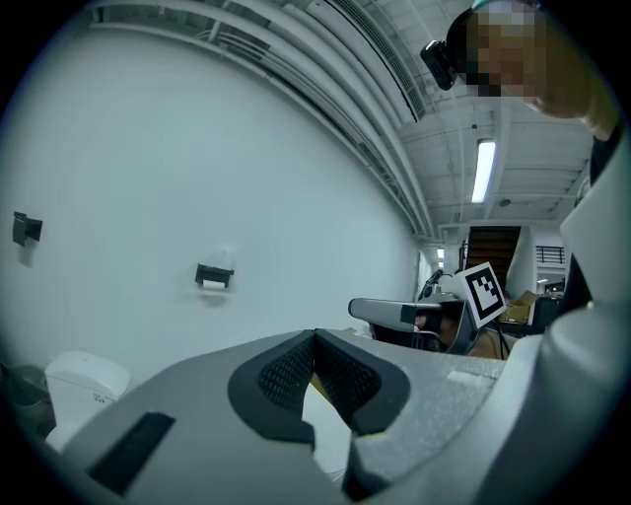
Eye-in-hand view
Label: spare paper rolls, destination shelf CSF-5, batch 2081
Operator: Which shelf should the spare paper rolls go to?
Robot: Shelf CSF-5
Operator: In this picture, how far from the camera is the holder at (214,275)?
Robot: 2.3 ft
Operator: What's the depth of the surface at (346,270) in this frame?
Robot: 4.8 ft
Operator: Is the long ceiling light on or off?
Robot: It is on.
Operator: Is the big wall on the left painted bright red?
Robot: No, it is pale.
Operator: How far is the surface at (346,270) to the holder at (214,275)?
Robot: 3.8 ft
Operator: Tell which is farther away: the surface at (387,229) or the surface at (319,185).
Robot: The surface at (387,229)
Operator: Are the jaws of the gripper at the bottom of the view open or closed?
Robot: The gripper is partly open, with a gap between its jaws.
